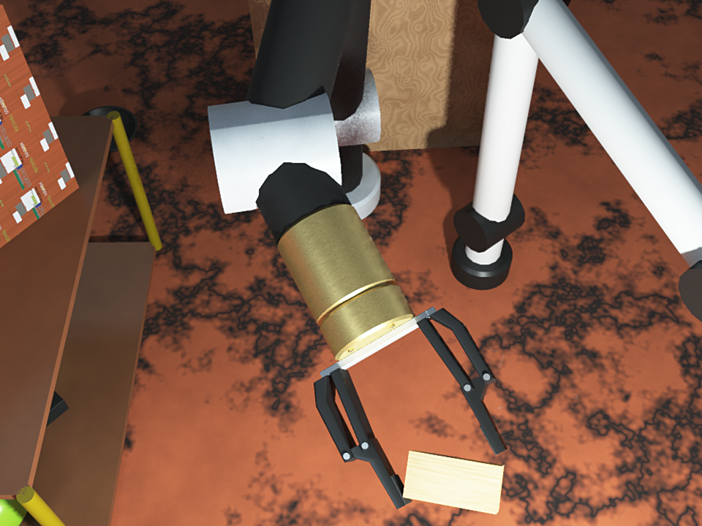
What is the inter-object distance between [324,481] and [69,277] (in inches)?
12.70

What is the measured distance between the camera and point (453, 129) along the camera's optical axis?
3.528 feet

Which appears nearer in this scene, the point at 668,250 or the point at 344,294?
the point at 344,294

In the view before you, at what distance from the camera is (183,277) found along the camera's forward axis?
981mm

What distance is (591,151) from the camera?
3.590ft

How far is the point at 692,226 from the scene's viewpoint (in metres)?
0.599

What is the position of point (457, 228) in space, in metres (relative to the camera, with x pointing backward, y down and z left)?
(-0.918, -0.039, -0.119)

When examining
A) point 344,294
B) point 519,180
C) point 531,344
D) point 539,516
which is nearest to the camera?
point 344,294

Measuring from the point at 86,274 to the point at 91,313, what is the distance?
0.058 metres

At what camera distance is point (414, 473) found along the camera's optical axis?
0.561 metres

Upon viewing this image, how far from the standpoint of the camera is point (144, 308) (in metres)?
0.946

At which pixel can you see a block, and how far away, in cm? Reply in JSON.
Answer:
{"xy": [453, 481], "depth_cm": 55.4}

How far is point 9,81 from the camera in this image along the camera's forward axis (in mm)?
649

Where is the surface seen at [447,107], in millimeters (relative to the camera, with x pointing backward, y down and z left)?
(-1043, -197, -122)

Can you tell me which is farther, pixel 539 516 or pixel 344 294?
pixel 539 516

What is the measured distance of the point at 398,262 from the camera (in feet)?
3.250

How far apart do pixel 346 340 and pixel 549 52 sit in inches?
11.22

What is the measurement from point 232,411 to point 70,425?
16.8 centimetres
